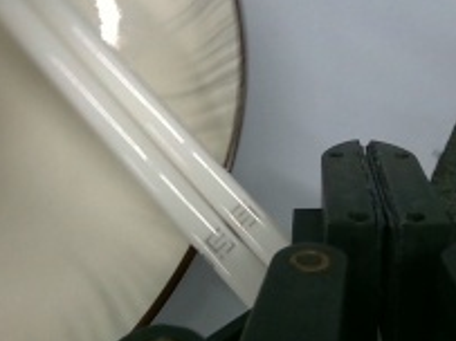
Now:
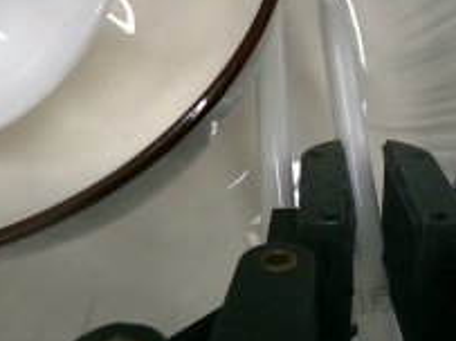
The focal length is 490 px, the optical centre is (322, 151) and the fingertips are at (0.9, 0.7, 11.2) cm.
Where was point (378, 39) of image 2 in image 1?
[152, 2]
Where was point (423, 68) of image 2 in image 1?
[198, 21]
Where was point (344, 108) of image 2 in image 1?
[137, 97]
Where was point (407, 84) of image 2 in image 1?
[189, 42]
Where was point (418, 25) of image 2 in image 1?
out of view
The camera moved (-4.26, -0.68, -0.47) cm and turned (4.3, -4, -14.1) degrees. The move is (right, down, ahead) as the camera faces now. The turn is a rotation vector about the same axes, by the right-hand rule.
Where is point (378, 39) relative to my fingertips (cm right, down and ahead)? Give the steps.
In image 1: (152, 2)
Lens distortion: small
Without the rotation = (152, 2) rotated by (-4.3, 4, 14.1) degrees = (227, 12)
Shift in x = 227 - 378 = -151 px
Pixels from centre = 227 - 322 = -95 px
Depth = (focal length × move right - pixels from centre × move ahead) / shift = (490 × (-4.26) - (-95) × (-0.47)) / (-151) = (-2087.4 - 44.65) / (-151) = -2132.05 / (-151) = 14.1 cm
Right of the camera = (x - centre x) × depth / focal length = (378 - 322) × 14.1 / 490 = 1.6 cm
Down from the camera = (y - centre y) × depth / focal length = (39 - 151) × 14.1 / 490 = -3.2 cm
Offset = (right, down, depth) - fingertips = (1.6, -3.2, 14.1) - (0.9, 0.7, 11.2) = (0.7, -3.9, 2.9) cm
Would the fingertips close on that exact spot? no
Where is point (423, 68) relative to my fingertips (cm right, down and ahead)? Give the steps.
In image 1: (198, 21)
Lens distortion: small
Without the rotation = (198, 21) rotated by (-4.3, 4, 14.1) degrees = (265, 40)
Shift in x = 265 - 423 = -158 px
Pixels from centre = 265 - 322 = -57 px
Depth = (focal length × move right - pixels from centre × move ahead) / shift = (490 × (-4.26) - (-57) × (-0.47)) / (-158) = (-2087.4 - 26.79) / (-158) = -2114.19 / (-158) = 13.4 cm
Right of the camera = (x - centre x) × depth / focal length = (423 - 322) × 13.4 / 490 = 2.8 cm
Down from the camera = (y - centre y) × depth / focal length = (68 - 151) × 13.4 / 490 = -2.3 cm
Offset = (right, down, depth) - fingertips = (2.8, -2.3, 13.4) - (0.9, 0.7, 11.2) = (1.9, -3.0, 2.2) cm
Would the fingertips close on that exact spot? no
